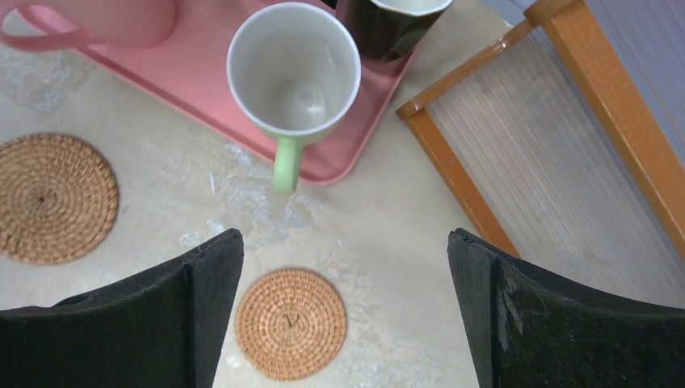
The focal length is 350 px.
Assess if the spot at pixel column 338, row 36 is at a larger distance from the camera than the spot at pixel column 195, row 142. Reply YES or NO.
NO
What's the range from the camera to the spot at pixel column 468, row 162? In inches, please.
About 13.2 inches.
Depth of the spot at pixel column 497, row 314 from the viewer? In inches, please.
That's 4.0 inches.
Work out how far the spot at pixel column 547, row 344 is from the camera's viewpoint. In inches, please.
3.0 inches from the camera.
Range to the spot at pixel column 171, row 82? In inches, please.
It's 11.7 inches away.
